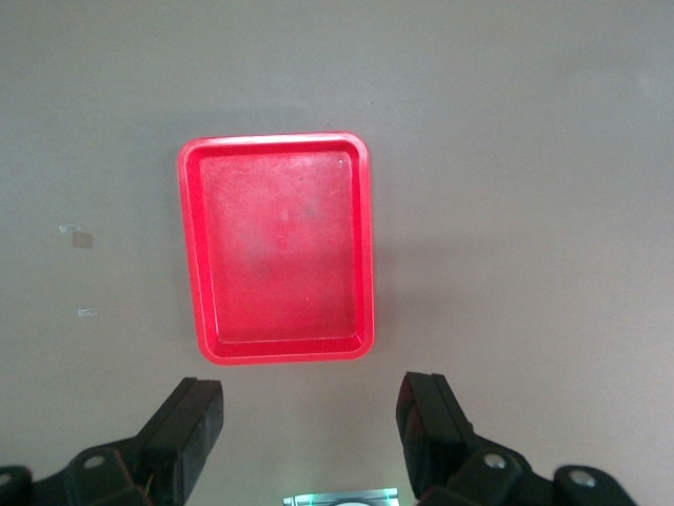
Depth estimate for pixel column 323, row 141, please. Use cm. -> 56.0 cm
Depth estimate for pixel column 196, row 52, please. Use cm. -> 55.7 cm
Depth estimate for pixel column 640, row 65, please. Use cm. -> 56.9 cm
Depth estimate for pixel column 457, row 445, please. Use cm. -> 18.3 cm
Depth estimate for pixel column 444, row 455, please. Use cm. -> 18.5 cm
Depth estimate for pixel column 357, row 201, please. Use cm. -> 58.5 cm
Tell me the distance from the viewpoint to pixel column 659, row 323. Use cm. -> 64.6 cm
What is the true 3D distance from pixel column 659, row 323 to pixel column 196, row 52 (cm)? -> 81.4 cm
